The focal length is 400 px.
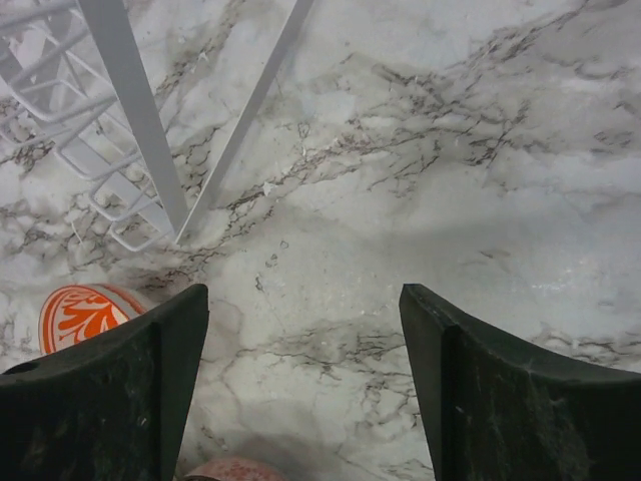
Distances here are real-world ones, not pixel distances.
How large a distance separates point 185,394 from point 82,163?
258mm

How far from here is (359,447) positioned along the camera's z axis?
26.6 cm

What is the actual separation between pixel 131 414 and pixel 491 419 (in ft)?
0.250

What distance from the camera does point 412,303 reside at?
133 millimetres

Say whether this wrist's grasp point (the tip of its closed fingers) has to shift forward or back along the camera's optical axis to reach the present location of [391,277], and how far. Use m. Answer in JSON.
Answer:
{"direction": "forward", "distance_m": 0.080}

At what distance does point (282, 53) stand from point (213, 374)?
0.763 ft

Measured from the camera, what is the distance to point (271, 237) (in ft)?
0.836

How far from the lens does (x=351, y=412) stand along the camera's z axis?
0.860 ft

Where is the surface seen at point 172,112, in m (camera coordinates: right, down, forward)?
(-0.100, -0.087, 0.262)

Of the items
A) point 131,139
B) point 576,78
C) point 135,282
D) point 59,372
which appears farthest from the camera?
point 135,282

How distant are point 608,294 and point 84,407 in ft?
0.707

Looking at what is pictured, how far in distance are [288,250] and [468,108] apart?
131 millimetres

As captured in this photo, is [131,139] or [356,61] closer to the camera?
[356,61]

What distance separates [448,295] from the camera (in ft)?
0.716

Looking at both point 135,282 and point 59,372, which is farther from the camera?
point 135,282

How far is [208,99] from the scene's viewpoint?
24.9 centimetres

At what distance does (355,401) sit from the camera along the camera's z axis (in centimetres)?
25.9

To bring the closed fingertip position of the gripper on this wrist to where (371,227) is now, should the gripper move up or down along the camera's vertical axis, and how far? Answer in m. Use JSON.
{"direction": "up", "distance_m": 0.026}

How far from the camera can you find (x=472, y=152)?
19.7cm

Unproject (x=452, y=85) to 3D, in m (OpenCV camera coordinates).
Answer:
(0.064, -0.077, 0.193)

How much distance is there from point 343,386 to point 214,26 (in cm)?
23.9

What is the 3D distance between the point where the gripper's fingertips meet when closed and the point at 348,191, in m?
0.094

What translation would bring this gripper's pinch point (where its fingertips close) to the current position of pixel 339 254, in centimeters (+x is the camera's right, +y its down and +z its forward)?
(1.7, -1.1, 8.9)

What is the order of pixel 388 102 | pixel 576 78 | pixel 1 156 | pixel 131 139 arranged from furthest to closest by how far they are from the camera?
pixel 1 156
pixel 131 139
pixel 388 102
pixel 576 78

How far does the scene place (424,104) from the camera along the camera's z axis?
201mm

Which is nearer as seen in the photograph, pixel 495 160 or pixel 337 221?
pixel 495 160

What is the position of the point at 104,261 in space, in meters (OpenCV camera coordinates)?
(-0.180, 0.015, 0.324)
